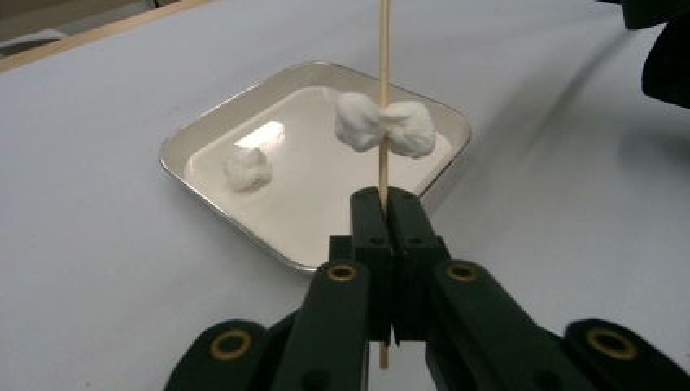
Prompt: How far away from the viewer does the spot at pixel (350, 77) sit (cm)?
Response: Close to 26.9 cm.

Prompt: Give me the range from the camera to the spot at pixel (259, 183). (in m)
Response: Roughly 0.212 m.

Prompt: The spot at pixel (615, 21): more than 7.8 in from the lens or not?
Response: yes

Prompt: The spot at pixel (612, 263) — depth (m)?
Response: Looks like 0.173 m.

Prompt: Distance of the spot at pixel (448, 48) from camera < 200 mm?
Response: no

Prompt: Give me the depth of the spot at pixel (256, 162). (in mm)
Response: The spot at pixel (256, 162) sits about 207 mm away.

